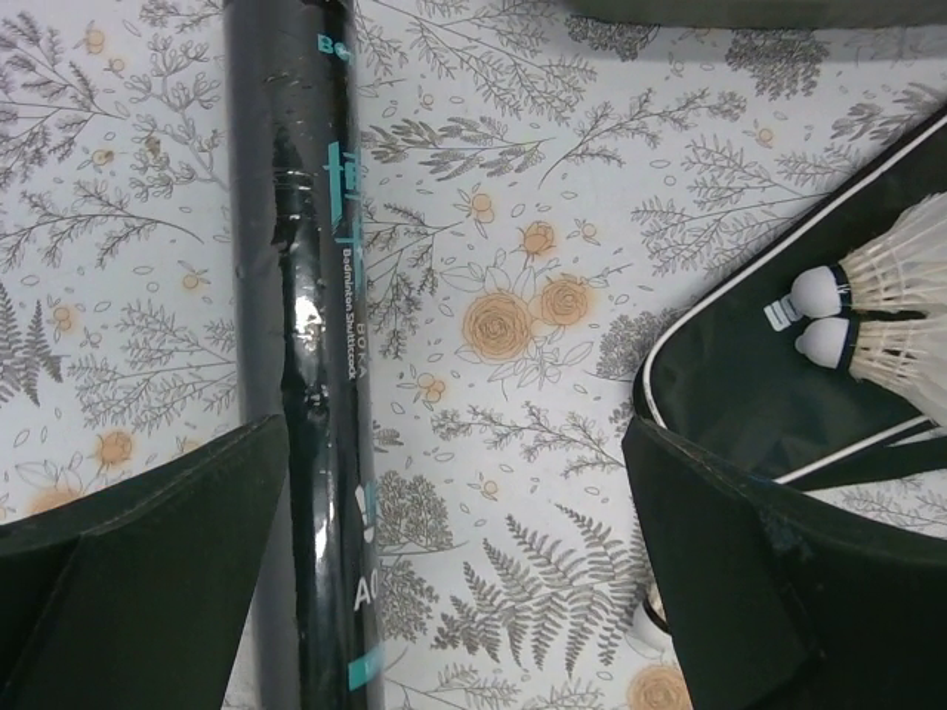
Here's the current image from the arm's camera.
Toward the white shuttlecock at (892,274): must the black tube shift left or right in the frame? right
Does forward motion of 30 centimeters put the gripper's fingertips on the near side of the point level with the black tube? No
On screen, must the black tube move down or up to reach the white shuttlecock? down
